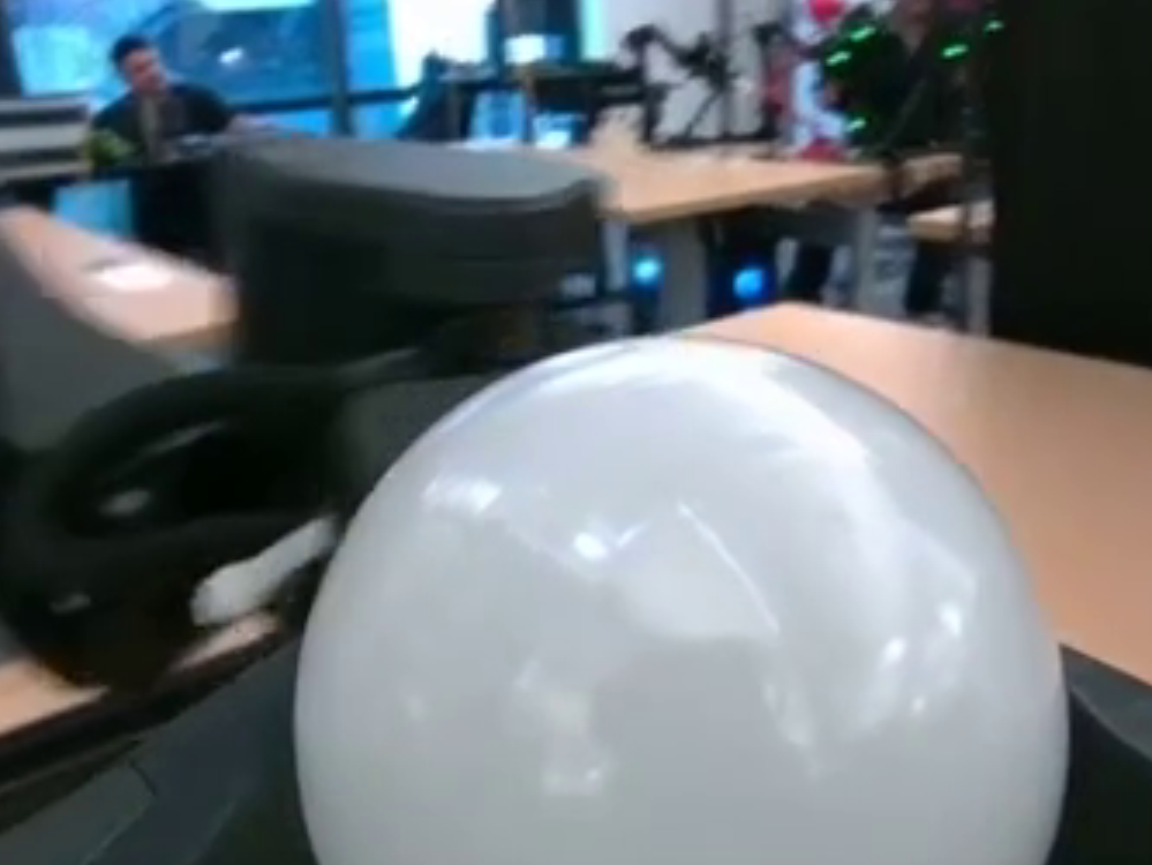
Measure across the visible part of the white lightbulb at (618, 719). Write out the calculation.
True size ≈ 5.4 cm
Edges: (299, 719), (1063, 719)
Size in pixels = 1063 - 299 = 764 px
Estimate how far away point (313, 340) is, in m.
0.232
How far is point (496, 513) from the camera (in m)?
0.077
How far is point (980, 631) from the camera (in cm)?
7.7
